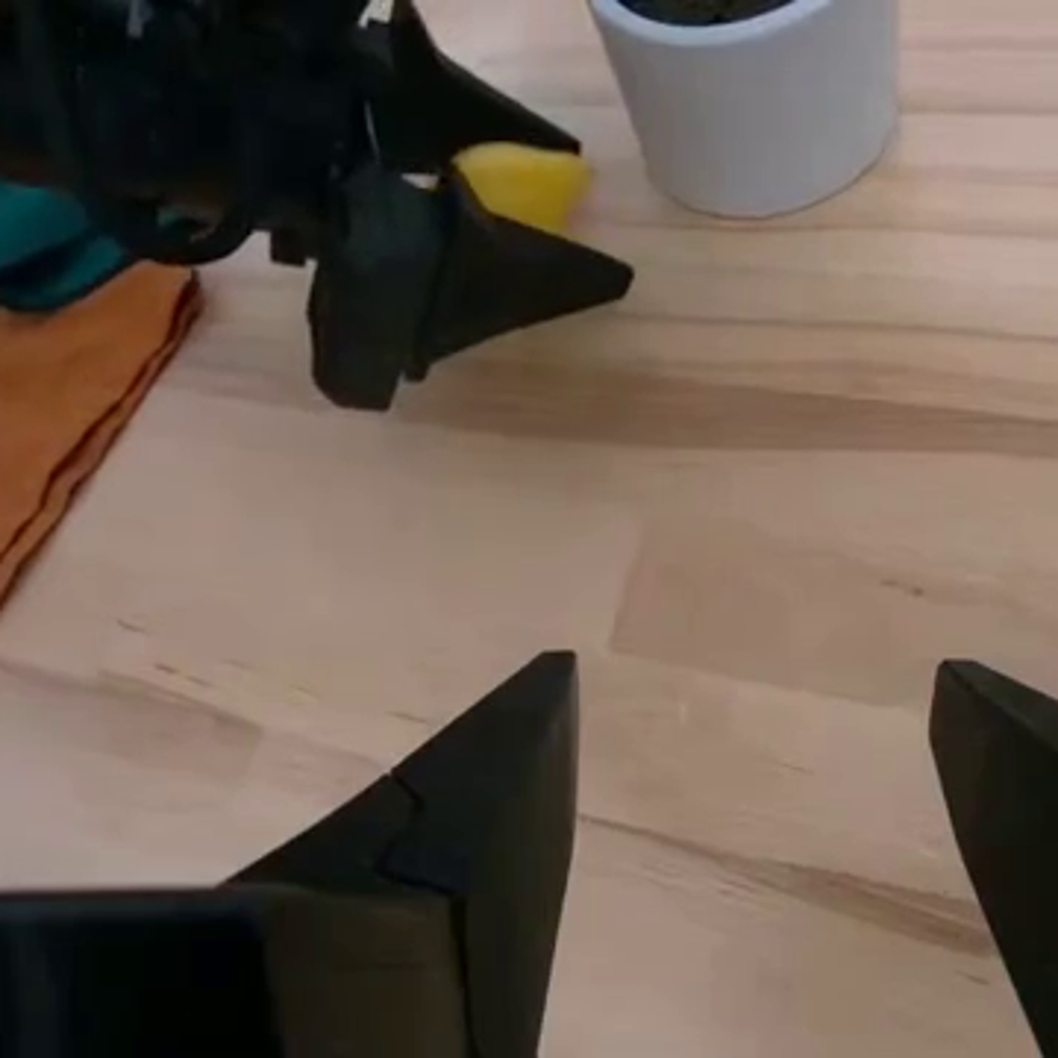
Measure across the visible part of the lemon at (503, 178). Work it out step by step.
Real span ≈ 4.8 cm
Edge pixels: (452, 166), (583, 198)
Span in pixels = √((583 - 452)² + (198 - 166)²) = 135 px
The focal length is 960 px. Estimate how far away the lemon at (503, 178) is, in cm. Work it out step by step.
Depth = focal length · real span / span in pixels = 960 · 4.8 / 135 = 34.1 cm
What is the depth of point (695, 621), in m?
0.281
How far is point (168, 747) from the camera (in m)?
0.307
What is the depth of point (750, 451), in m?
0.298
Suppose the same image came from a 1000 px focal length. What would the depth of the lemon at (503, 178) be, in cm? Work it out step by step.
Depth = focal length · real span / span in pixels = 1000 · 4.8 / 135 = 35.6 cm
